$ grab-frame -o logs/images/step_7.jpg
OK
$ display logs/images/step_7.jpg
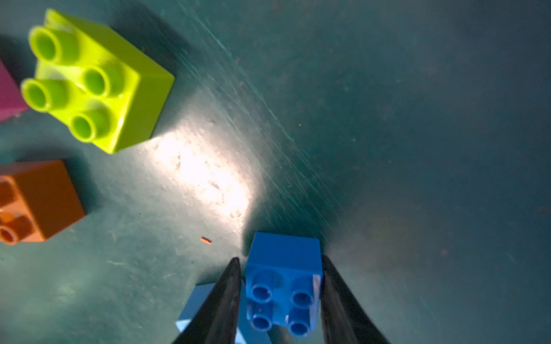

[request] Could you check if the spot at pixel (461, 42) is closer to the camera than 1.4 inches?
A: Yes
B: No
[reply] B
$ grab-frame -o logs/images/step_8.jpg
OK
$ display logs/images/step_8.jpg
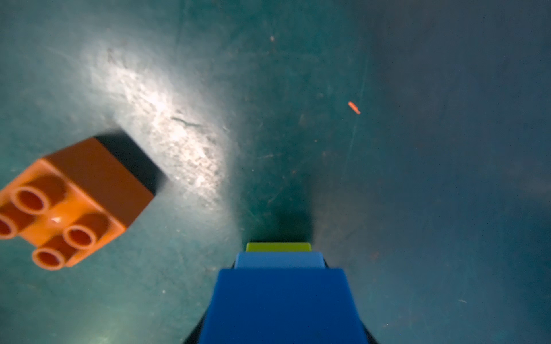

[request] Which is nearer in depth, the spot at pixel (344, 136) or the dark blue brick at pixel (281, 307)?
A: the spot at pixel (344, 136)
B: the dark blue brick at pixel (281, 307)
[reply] B
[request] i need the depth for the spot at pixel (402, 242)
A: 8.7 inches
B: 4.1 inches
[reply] B
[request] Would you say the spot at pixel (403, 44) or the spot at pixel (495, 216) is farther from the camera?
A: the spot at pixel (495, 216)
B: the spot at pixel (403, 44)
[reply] A
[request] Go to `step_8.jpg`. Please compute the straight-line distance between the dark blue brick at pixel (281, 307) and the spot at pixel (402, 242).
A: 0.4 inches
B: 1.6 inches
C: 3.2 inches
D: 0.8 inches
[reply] C
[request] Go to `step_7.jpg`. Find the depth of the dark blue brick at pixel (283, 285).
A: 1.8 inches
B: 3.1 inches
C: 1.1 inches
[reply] B
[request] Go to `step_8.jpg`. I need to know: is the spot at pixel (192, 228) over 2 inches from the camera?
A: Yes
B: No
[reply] A
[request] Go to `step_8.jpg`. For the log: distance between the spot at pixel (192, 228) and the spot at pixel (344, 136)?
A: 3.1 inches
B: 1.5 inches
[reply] A
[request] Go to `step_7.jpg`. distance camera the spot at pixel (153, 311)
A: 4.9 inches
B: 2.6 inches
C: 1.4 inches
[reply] A
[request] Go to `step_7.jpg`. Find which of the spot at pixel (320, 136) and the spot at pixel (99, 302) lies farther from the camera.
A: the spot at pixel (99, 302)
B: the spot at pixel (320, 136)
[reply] A
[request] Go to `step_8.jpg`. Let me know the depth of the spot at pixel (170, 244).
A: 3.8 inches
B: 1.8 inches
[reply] A
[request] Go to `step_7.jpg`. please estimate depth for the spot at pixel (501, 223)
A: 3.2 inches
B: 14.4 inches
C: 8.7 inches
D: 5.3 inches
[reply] A
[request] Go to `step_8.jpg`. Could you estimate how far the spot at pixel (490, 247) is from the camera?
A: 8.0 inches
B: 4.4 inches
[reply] B
